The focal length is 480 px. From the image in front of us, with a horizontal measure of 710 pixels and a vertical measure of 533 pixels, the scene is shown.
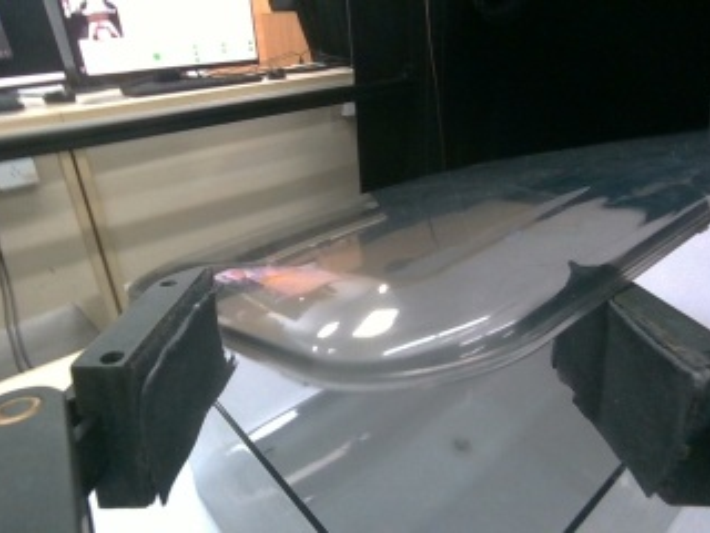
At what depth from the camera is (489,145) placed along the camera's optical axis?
1.449m

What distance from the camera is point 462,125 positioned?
4.692 ft

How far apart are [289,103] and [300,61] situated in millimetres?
977

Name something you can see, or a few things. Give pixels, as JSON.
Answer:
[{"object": "grey see-through box", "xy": [442, 280]}]

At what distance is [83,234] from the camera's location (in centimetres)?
126.5

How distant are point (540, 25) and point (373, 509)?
1.315 m

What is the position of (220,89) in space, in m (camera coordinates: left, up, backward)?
(0.396, 0.520, -1.405)

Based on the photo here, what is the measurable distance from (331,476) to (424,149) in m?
1.321

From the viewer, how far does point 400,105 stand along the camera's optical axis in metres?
1.391

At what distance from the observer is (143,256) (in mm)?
1411

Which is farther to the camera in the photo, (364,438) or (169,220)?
(169,220)

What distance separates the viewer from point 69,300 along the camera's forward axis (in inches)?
50.83

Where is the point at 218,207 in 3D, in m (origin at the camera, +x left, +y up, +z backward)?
(0.434, 0.187, -1.519)

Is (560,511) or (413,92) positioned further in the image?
(413,92)

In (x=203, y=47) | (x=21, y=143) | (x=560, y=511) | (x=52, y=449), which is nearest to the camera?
(x=52, y=449)

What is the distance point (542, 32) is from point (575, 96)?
0.184m

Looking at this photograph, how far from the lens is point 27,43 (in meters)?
1.324

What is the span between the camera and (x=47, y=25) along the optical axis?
52.63 inches
